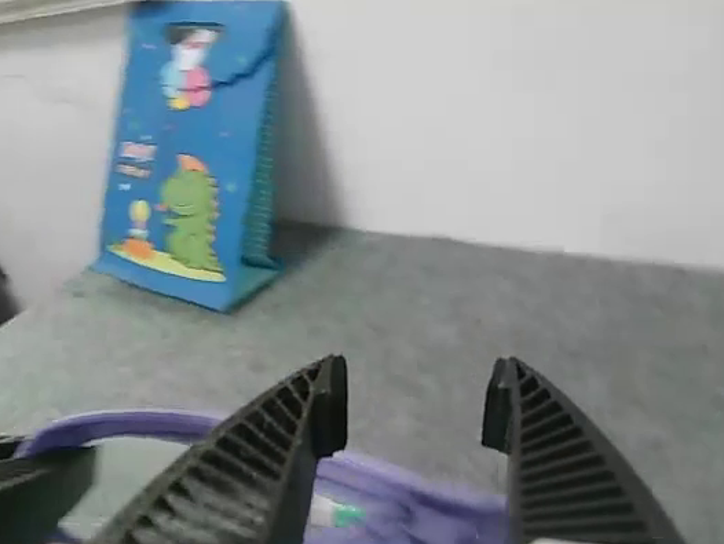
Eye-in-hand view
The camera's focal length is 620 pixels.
Q1. Can you tell if the surface at (284, 161) is more than 200 cm away from the camera?
A. No
B. Yes
A1. A.

Q2. Tell me the distance between the surface at (332, 431) and the blue gift bag located at (197, 149).
A. 122.4 cm
B. 77.9 cm
C. 49.6 cm
D. 31.6 cm
A2. C.

Q3. what depth is the blue gift bag located at (197, 149) at
A. 201.3 cm
B. 57.3 cm
C. 107.4 cm
A3. B.

Q4. Along the viewing direction, how far away is the surface at (620, 238)?
A. 27.8 cm
B. 79.0 cm
C. 16.5 cm
D. 46.9 cm
A4. D.

